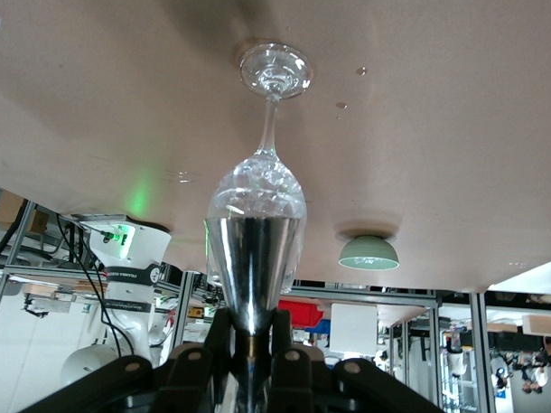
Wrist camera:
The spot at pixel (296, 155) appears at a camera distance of 47cm.
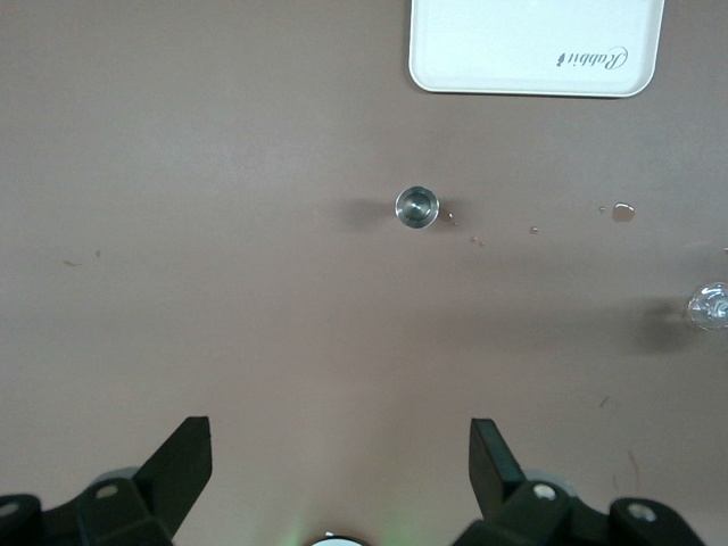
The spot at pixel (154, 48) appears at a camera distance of 58cm.
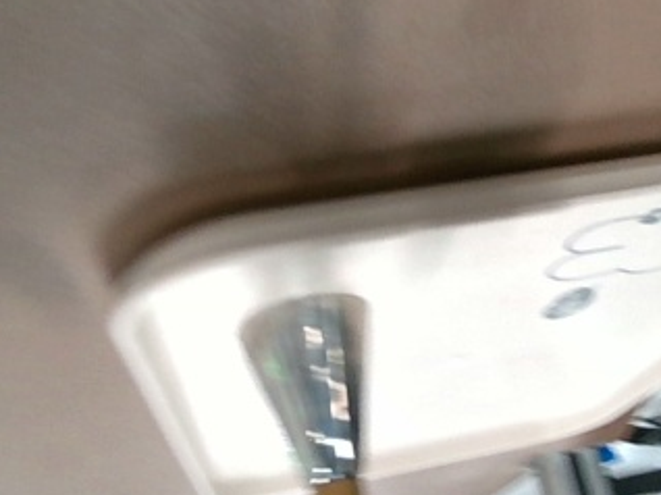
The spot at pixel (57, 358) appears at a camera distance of 24cm.
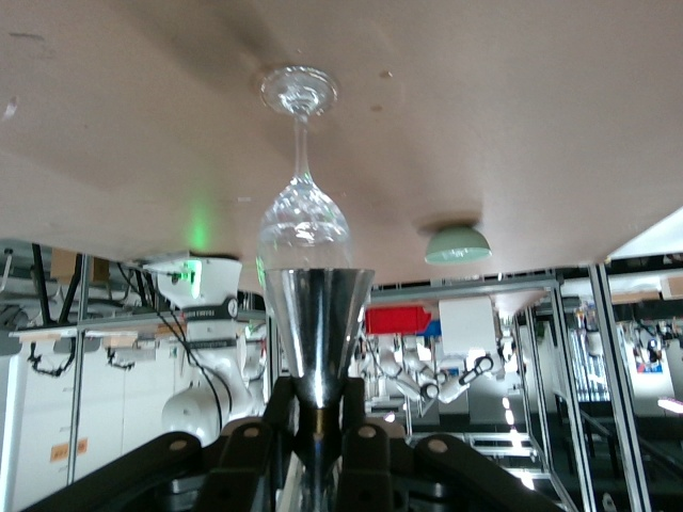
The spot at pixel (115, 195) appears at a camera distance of 57cm.
